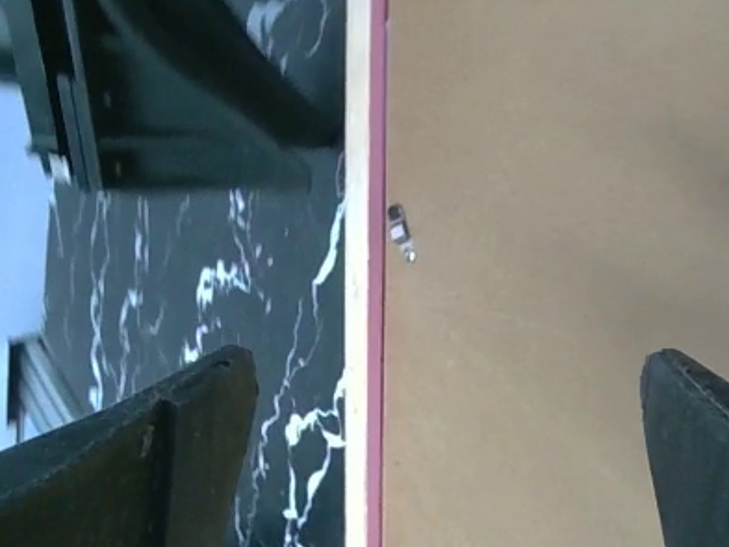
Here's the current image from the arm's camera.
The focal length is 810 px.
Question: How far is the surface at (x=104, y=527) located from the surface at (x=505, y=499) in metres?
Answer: 0.21 metres or so.

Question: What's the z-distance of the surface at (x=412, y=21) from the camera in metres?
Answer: The surface at (x=412, y=21) sits about 0.29 metres away.

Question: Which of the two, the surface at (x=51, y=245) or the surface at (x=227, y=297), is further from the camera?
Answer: The more distant is the surface at (x=51, y=245).

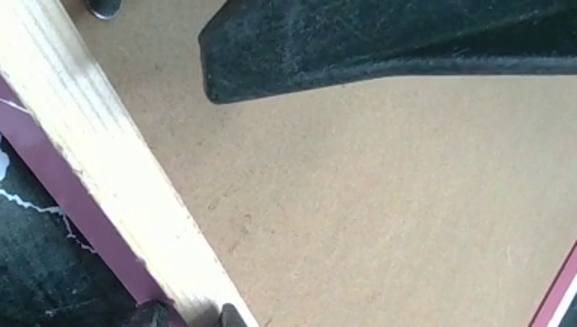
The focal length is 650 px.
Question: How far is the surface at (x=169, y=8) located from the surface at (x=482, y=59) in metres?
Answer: 0.06 metres or so.

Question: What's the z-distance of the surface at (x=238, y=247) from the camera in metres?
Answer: The surface at (x=238, y=247) sits about 0.17 metres away.

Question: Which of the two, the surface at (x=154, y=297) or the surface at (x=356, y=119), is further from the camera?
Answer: The more distant is the surface at (x=356, y=119).

